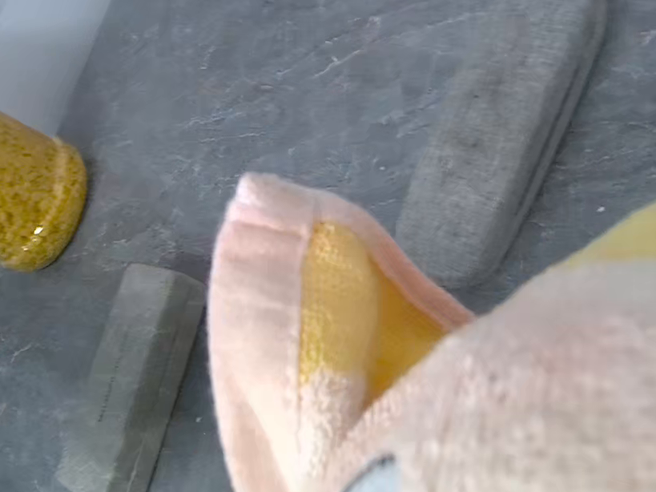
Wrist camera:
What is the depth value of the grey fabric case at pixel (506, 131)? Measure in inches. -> approximately 10.4 in
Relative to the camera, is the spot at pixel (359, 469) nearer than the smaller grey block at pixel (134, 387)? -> yes
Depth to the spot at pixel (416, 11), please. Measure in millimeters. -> approximately 377 mm
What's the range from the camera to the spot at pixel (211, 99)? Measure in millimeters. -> approximately 497 mm
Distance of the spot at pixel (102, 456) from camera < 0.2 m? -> no
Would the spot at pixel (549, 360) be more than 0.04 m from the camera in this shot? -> yes
